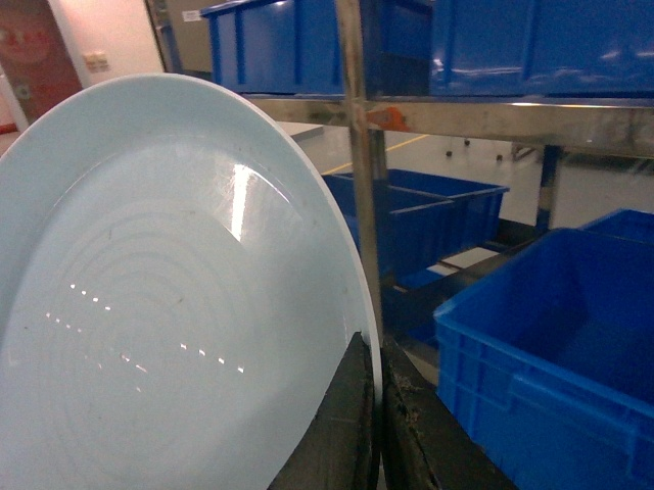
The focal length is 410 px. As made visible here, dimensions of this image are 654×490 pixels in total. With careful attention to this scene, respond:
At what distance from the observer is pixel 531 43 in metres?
0.45

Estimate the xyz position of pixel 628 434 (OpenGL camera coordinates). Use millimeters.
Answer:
(261, -156, -359)

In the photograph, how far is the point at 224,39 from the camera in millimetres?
872

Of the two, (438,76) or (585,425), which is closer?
(585,425)

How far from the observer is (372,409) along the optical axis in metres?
0.08

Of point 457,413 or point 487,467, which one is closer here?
point 487,467

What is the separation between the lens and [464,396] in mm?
501

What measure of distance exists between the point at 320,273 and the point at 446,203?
0.99 m

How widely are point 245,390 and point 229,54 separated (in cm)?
91.7

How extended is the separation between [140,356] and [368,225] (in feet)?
1.90

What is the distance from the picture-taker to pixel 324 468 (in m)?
0.06

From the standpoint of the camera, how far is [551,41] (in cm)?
43.8

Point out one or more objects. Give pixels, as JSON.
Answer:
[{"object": "blue tray", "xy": [409, 233]}]

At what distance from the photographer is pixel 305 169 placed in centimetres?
9.8

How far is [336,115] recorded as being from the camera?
64.2 centimetres

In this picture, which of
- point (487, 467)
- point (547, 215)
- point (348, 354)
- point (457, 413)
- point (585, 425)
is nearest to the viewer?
point (487, 467)

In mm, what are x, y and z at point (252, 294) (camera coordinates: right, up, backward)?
(-23, -11, -120)

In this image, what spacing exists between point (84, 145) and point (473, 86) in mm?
492
